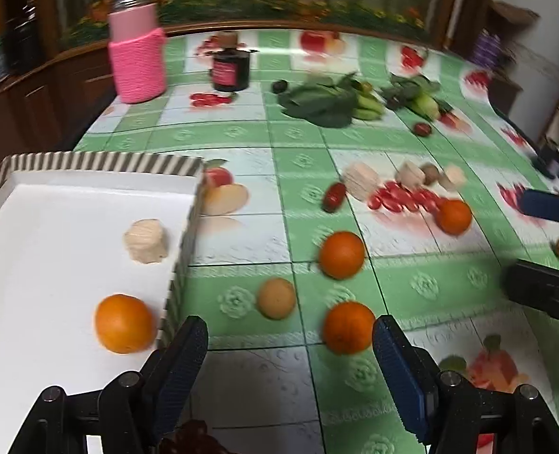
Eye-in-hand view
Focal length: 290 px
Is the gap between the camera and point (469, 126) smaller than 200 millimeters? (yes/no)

No.

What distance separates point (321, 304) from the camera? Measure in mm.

Roughly 181 millimeters.

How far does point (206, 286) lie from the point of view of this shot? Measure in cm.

Roughly 18.5 centimeters.

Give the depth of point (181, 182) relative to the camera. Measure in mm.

Maybe 227 millimeters.

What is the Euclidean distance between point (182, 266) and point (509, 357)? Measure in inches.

Around 9.5 inches, point to point.

